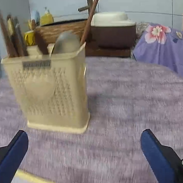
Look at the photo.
| the metal spoon near (64, 42) width across | 3.5 cm |
| the metal spoon near (64, 42) vs the cream plastic utensil holder near (48, 90) nearer | The metal spoon |
| 3D dist the metal spoon near (64, 42) to the cream plastic utensil holder near (48, 90) | 8.3 cm |
